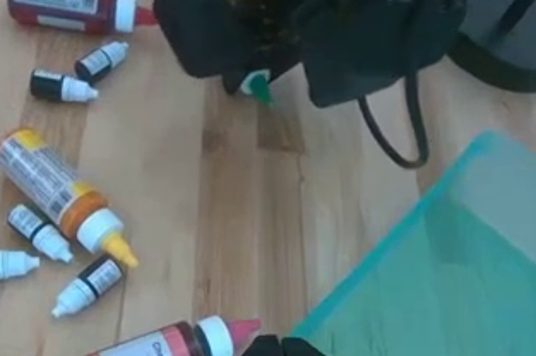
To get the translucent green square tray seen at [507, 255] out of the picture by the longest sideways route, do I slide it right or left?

left

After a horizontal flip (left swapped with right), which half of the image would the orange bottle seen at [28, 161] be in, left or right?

right

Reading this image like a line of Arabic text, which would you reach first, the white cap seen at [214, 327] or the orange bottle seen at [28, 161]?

the white cap

